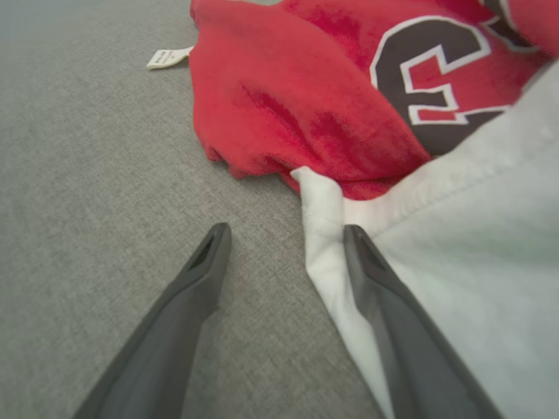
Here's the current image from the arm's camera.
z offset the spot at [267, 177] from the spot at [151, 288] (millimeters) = 25
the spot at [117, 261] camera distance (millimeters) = 110
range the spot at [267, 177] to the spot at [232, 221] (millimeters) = 26
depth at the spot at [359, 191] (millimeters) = 106
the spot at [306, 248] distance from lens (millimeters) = 100
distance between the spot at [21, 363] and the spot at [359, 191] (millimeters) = 132
